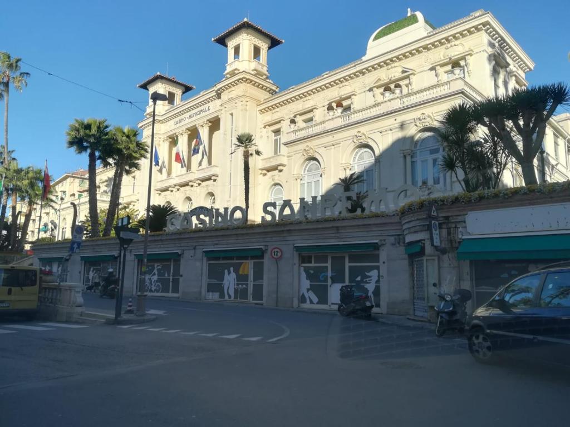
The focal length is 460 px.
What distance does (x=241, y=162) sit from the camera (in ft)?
121

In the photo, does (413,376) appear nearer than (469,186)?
Yes

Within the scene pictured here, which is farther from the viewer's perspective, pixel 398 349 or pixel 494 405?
pixel 398 349

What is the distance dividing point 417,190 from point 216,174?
23274mm

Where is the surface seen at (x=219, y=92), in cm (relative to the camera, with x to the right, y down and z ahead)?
(-570, -1047, 3981)

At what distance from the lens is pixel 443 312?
34.7 feet

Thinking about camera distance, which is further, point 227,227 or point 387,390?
point 227,227

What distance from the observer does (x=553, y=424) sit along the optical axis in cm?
452

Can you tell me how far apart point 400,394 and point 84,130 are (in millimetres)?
32453

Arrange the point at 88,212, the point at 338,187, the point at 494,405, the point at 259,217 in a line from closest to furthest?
the point at 494,405 < the point at 338,187 < the point at 259,217 < the point at 88,212

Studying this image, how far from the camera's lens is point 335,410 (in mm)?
5090

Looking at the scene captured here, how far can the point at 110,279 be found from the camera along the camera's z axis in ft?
83.5

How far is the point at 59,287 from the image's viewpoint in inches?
623

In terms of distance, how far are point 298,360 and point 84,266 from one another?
30986 millimetres

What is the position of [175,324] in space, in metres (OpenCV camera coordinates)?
(-3.41, 3.45, 14.29)

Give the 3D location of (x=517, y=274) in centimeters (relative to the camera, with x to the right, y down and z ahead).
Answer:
(655, 173, 1295)

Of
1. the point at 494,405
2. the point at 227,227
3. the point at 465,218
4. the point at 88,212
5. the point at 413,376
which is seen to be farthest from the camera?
the point at 88,212

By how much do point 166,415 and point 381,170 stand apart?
973 inches

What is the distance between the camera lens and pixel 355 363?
7727 mm

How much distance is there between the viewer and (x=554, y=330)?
595cm

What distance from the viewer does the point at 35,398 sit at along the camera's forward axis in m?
5.64

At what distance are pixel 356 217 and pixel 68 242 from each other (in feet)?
90.2

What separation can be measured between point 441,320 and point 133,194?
42.1 m
